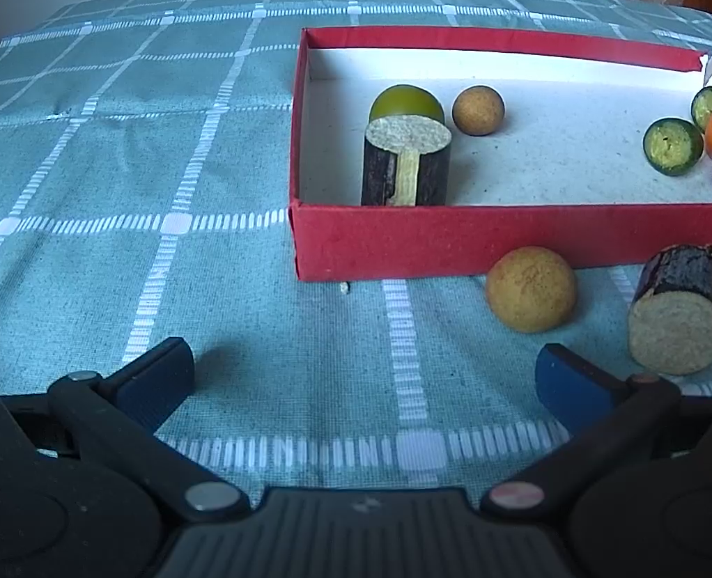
What's farther from the viewpoint: the checked teal cloth @ column 101, row 212 or the tan round fruit @ column 531, row 287? Use a full sentence. Comparing the tan round fruit @ column 531, row 287 and the checked teal cloth @ column 101, row 212, the more distant object is the checked teal cloth.
Check whether the small brown ball @ column 478, row 111 lies at a greater depth than the upright log stub @ column 406, row 159. yep
For the surface at column 605, row 270 and the surface at column 404, row 514, whose distance to the camera is larger? Use a full sentence. Of the surface at column 605, row 270 and the surface at column 404, row 514, the camera is farther from the surface at column 605, row 270.
What's the range from the camera to the surface at column 119, row 313? Use a full sentence. From where the picture was taken, the surface at column 119, row 313 is about 0.173 metres away.
What is the depth value of the surface at column 45, row 228? Use a full sentence. The distance between the lens and the surface at column 45, row 228 is 0.205 metres.
What's the z-distance of the surface at column 421, row 173 from the camera? Use a full sentence. Relative to the camera, the surface at column 421, row 173 sits at a depth of 0.182 metres.
